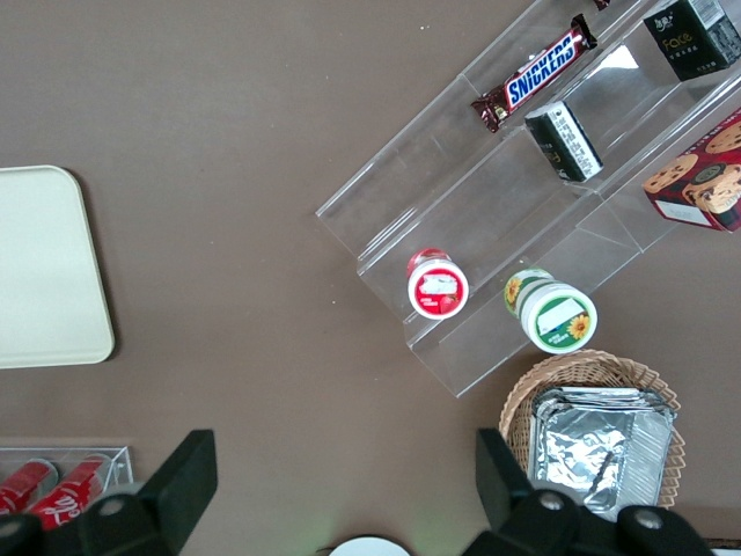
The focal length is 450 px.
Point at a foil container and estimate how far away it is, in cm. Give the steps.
Location: (600, 440)
Opposite edges: (530, 446), (665, 458)
Size in the image = sqrt((665 - 530)**2 + (458 - 446)**2) = 136 px
True size ~ 17.3 cm
Distance = focal length * true size / size in the image = 450 * 17.3 / 136 = 57.2 cm
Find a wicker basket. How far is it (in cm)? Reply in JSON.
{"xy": [587, 367], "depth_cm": 58.0}
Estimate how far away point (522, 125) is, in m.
0.454
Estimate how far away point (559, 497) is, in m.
0.094
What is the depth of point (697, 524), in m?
0.665
